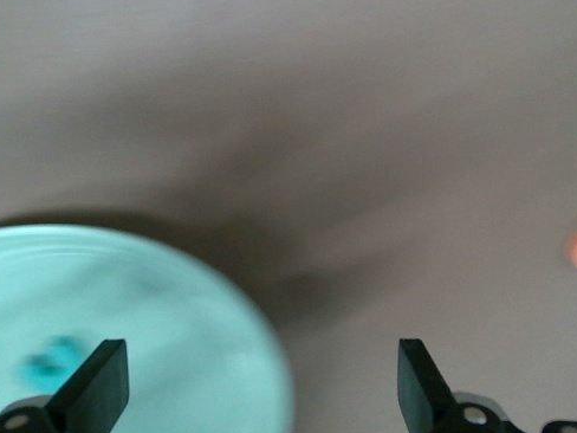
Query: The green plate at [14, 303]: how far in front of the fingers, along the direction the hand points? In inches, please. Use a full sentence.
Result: The axial distance from the jaws to the green plate at [14, 303] is 1.1in.
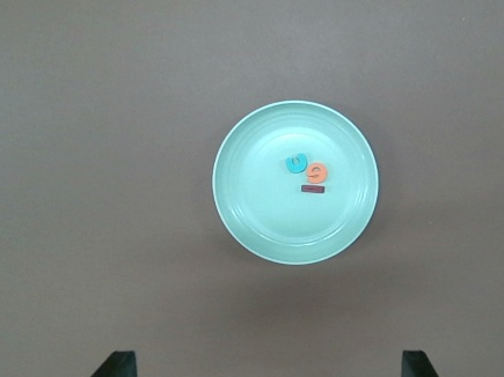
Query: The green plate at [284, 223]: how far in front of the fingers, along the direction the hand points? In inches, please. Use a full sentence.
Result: The axial distance from the jaws to the green plate at [284, 223] is 15.5in.
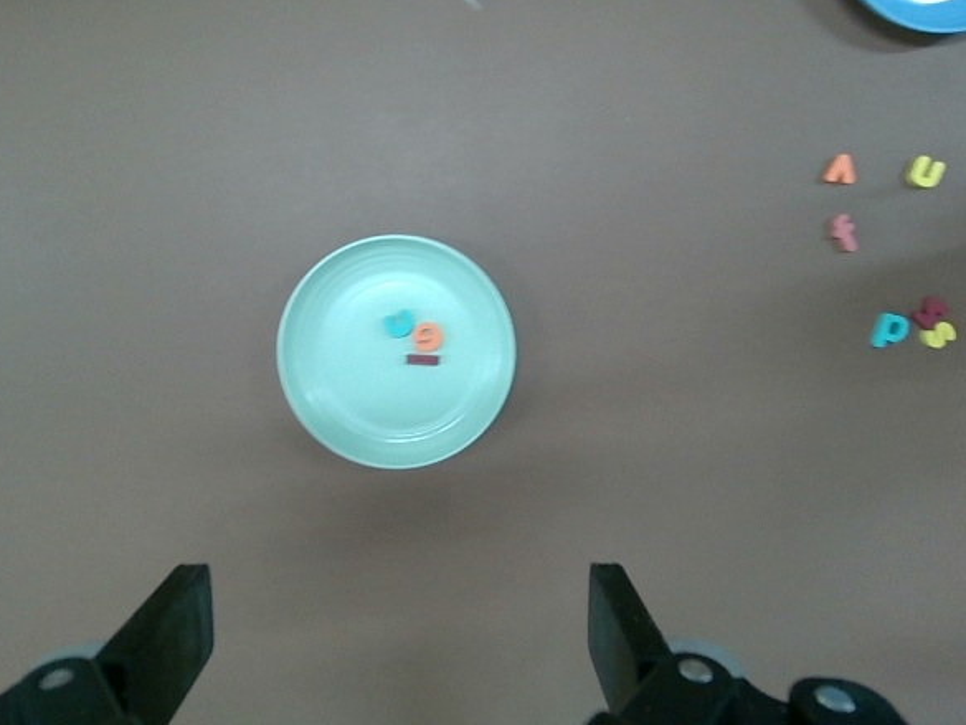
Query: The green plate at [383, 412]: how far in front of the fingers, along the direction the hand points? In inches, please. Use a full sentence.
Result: The axial distance from the jaws to the green plate at [383, 412] is 15.4in.
